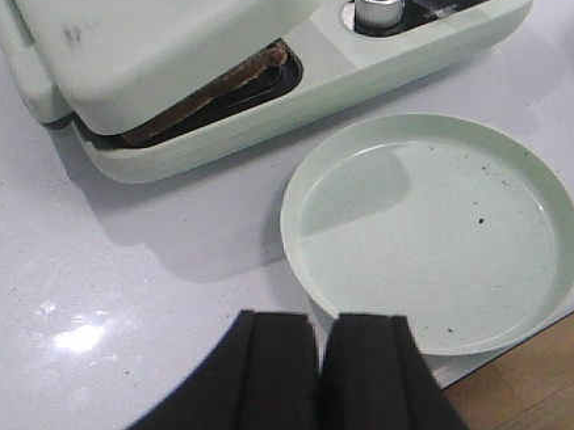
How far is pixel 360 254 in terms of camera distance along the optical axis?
0.398 metres

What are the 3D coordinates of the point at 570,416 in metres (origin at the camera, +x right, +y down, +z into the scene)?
(0.493, 0.350, 1.102)

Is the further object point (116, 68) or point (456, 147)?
point (456, 147)

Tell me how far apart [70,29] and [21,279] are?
15.3cm

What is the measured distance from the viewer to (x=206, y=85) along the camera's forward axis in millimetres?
382

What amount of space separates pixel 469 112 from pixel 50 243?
0.308 m

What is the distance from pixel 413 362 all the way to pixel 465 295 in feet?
0.959

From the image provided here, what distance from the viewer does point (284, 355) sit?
0.330 feet

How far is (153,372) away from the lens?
0.365m

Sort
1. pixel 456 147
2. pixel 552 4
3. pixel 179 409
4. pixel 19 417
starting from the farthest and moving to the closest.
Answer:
pixel 552 4, pixel 456 147, pixel 19 417, pixel 179 409

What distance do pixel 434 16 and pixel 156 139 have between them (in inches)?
8.46

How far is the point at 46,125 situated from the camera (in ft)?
1.298

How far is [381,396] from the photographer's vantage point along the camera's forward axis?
8.9 cm

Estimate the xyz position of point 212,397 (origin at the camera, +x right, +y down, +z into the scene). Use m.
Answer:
(-0.010, 0.025, 0.087)

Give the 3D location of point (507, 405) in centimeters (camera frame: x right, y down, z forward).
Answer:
(38.8, 33.6, 111.9)

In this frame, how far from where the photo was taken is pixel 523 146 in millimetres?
423

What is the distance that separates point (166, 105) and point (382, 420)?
12.26 inches

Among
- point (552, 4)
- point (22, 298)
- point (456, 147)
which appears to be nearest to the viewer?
point (22, 298)

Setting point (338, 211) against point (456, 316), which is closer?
point (456, 316)

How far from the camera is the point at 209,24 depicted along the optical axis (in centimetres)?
35.9

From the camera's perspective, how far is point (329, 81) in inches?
16.51

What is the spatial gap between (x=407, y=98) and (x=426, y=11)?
0.065 metres

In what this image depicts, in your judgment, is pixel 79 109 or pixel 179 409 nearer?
pixel 179 409
